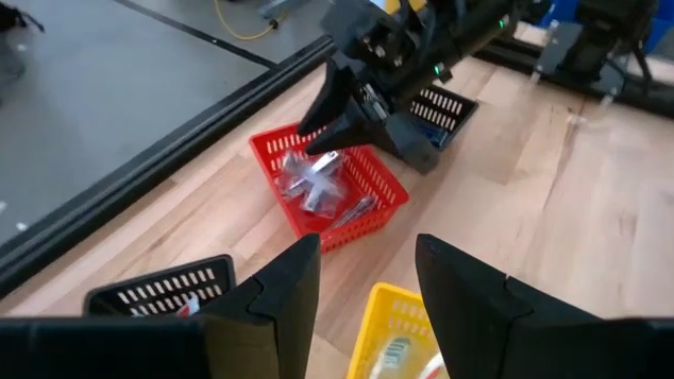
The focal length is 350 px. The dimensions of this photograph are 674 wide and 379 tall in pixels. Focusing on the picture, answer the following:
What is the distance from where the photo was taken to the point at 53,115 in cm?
178.0

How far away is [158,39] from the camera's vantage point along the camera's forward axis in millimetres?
2294

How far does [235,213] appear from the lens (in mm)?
376

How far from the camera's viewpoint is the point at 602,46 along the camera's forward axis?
0.493 meters

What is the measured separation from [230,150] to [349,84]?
0.659 feet

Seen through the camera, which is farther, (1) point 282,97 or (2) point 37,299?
(1) point 282,97

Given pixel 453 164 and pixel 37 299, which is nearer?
pixel 37 299

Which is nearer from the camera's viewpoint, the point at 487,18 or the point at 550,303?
the point at 550,303

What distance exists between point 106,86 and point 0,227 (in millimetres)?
958

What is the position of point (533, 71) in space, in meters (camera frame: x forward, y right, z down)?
(0.556, 0.319, -0.192)

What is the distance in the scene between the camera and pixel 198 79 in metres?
2.018

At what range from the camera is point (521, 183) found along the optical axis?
41.4 centimetres

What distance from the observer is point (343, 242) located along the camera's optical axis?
0.346m

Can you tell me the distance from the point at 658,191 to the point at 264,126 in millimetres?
499

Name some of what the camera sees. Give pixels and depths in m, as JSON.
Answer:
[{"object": "basket", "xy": [316, 189], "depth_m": 0.388}]

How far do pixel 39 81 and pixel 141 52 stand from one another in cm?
56.9

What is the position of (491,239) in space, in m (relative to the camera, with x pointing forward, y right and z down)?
(0.362, 0.164, 0.053)

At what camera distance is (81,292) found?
1.033 ft
